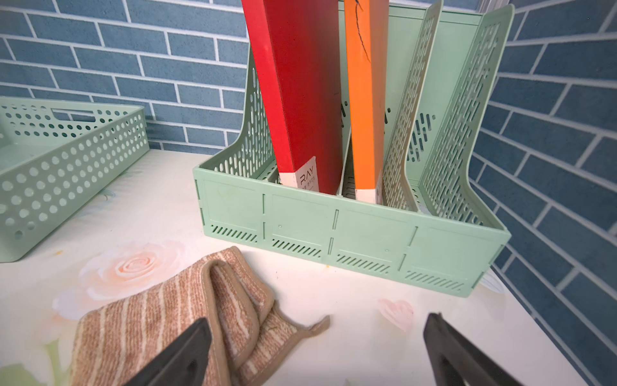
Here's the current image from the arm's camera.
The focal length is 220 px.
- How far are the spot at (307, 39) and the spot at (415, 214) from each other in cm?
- ~21.6 centimeters
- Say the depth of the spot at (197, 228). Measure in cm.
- ~29.4 centimeters
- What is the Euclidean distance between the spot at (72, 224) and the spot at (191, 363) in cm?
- ~32.3 centimeters
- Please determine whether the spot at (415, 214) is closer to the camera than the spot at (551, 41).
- yes
